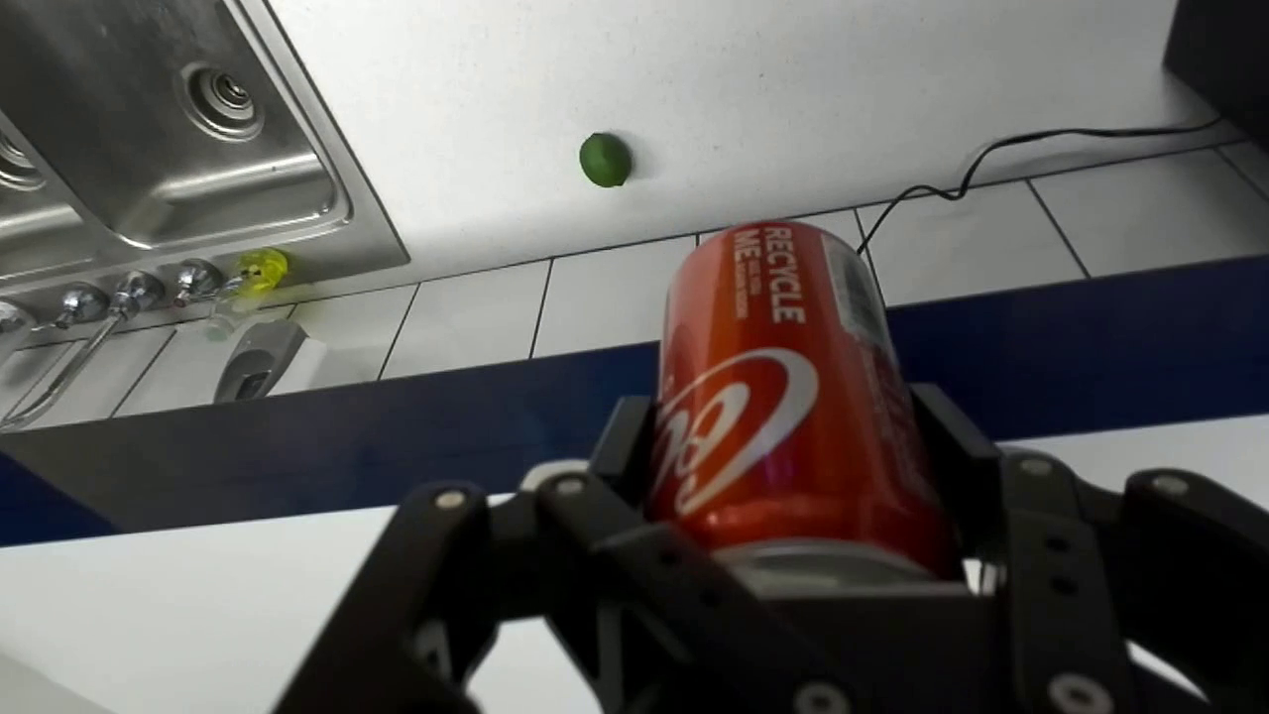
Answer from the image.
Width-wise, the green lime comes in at 0.06m.
